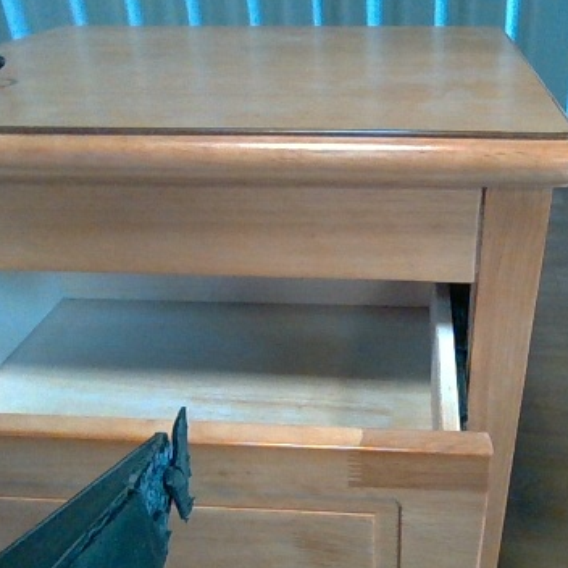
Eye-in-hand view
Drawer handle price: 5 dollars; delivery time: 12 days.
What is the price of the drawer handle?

5 dollars

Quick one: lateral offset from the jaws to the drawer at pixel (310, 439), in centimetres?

My estimate is 3.5cm left.

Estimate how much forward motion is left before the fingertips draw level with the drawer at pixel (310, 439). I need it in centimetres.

About 13.3cm, forward only.

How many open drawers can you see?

Just one.

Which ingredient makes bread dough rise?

Yeast

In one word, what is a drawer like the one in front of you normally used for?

Storage

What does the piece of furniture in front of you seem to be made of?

It seems to be made of light brown wood.

